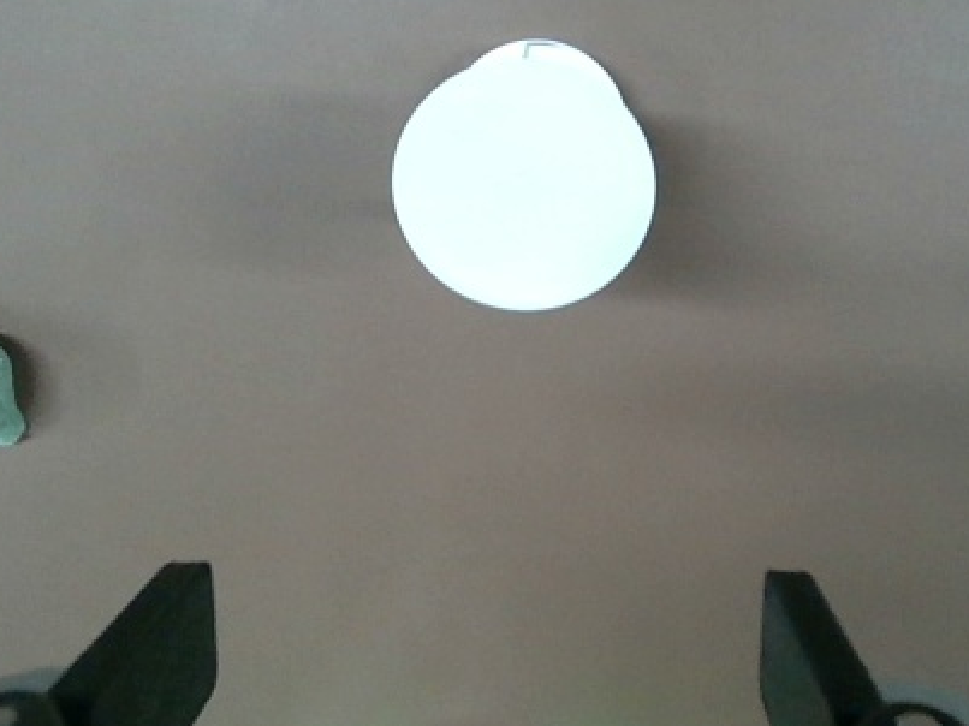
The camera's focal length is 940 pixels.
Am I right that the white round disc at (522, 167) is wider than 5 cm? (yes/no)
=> Yes
